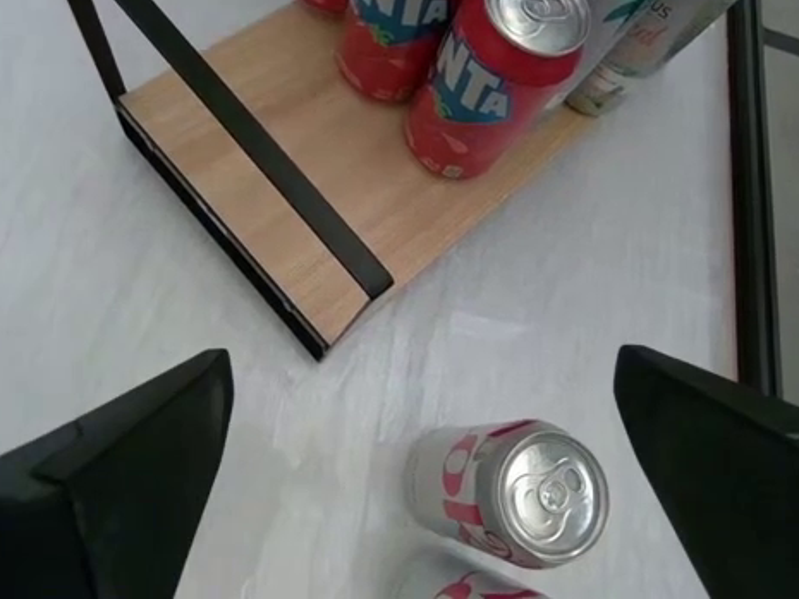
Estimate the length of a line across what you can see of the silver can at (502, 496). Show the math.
True span ≈ 6.7 cm
Endpoints: (481, 550), (535, 419)
Span in pixels = √((535 − 481)² + (550 − 419)²) = 142 px
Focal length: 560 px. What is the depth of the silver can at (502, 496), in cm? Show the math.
Distance from the camera = focal length × true span / span in pixels = 560 × 6.7 / 142 = 26.4 cm
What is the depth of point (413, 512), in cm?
34.3
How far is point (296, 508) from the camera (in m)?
0.33
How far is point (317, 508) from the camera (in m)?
0.34
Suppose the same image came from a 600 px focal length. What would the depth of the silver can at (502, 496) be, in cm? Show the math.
Distance from the camera = focal length × true span / span in pixels = 600 × 6.7 / 142 = 28.3 cm
